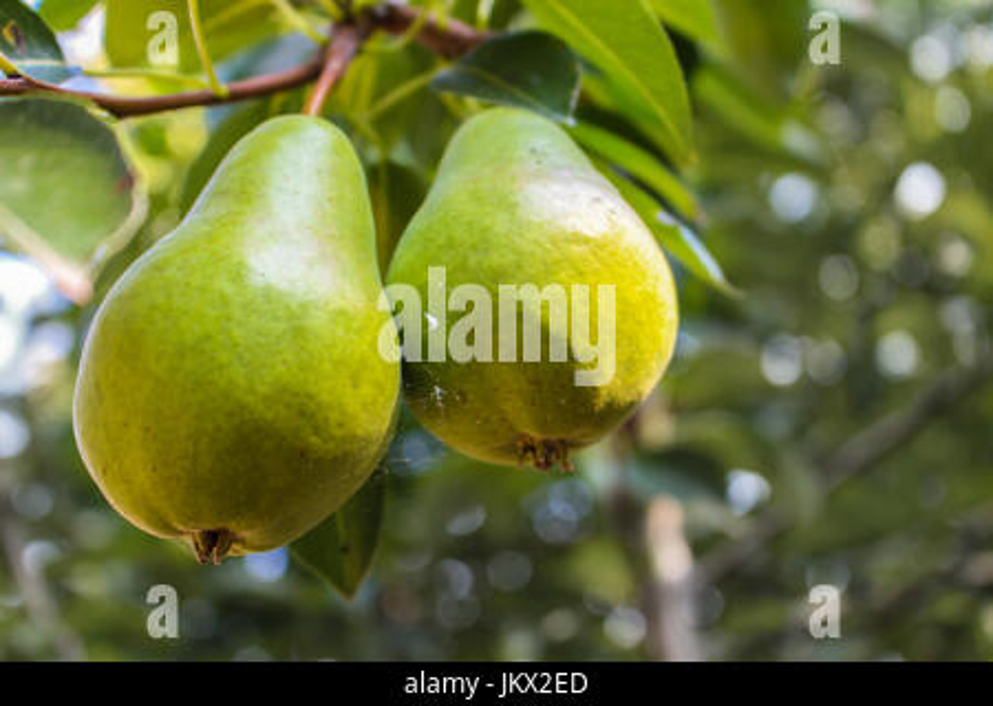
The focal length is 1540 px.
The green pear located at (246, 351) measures 2.4 inches across.
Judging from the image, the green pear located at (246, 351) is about 3.4 inches long.
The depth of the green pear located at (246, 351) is 11.8 inches.
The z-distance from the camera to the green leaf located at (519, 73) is 14.7 inches.
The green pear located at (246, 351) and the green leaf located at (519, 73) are 4.4 inches apart.
